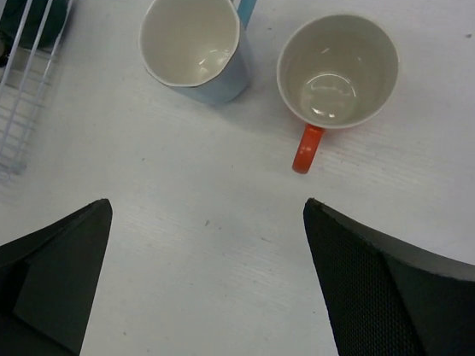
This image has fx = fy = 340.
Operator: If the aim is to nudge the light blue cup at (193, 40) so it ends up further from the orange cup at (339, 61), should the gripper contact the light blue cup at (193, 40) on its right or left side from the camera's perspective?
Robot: right
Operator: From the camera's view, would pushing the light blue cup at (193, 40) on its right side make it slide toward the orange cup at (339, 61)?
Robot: no
